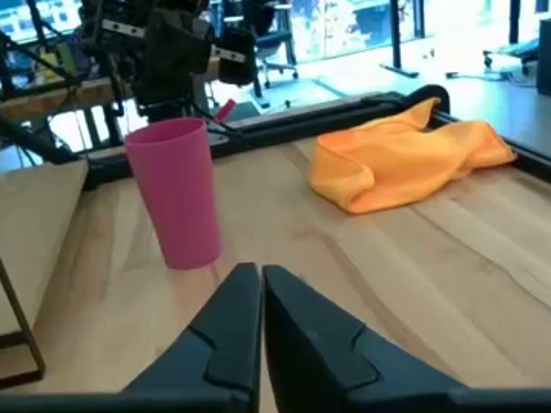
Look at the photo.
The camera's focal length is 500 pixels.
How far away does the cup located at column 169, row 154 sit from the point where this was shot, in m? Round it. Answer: It's 0.43 m away.
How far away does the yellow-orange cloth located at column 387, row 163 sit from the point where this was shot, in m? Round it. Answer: It's 0.56 m away.
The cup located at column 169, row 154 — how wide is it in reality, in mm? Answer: I'd put it at 65 mm.
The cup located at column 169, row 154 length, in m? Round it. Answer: 0.15 m or so.
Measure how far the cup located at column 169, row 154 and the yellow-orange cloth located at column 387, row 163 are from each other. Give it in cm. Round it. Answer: It's about 26 cm.
